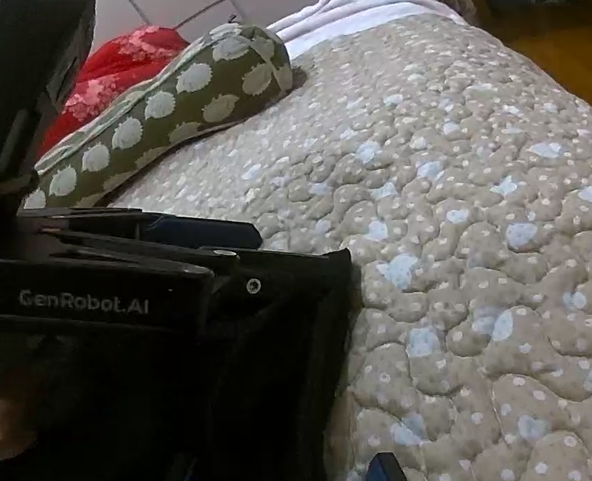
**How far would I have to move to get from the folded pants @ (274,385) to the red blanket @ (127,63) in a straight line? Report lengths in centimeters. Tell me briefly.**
The folded pants @ (274,385) and the red blanket @ (127,63) are 132.6 centimeters apart.

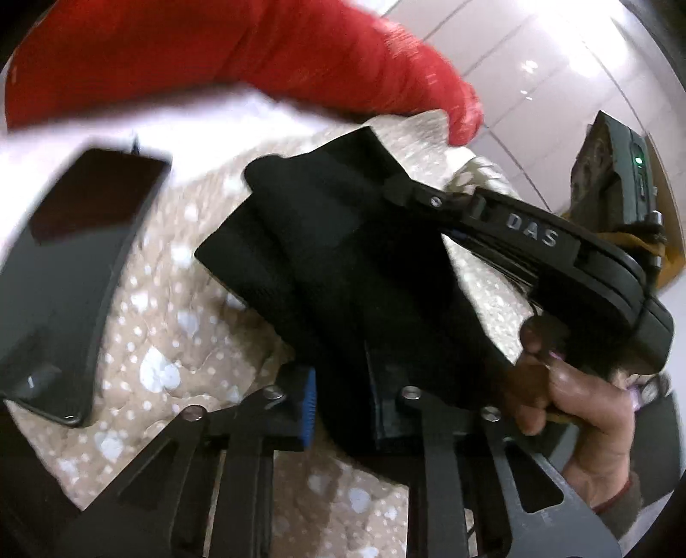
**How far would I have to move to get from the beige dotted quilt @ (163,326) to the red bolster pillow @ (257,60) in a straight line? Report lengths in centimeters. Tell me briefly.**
The beige dotted quilt @ (163,326) and the red bolster pillow @ (257,60) are 25.3 centimeters apart.

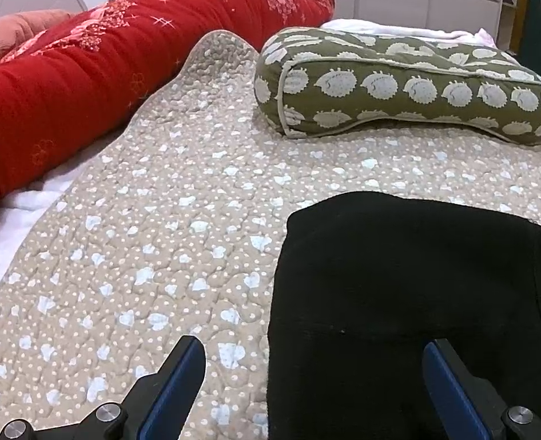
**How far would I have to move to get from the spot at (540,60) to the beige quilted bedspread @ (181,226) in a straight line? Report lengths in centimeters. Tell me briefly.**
The spot at (540,60) and the beige quilted bedspread @ (181,226) are 333.2 centimeters apart.

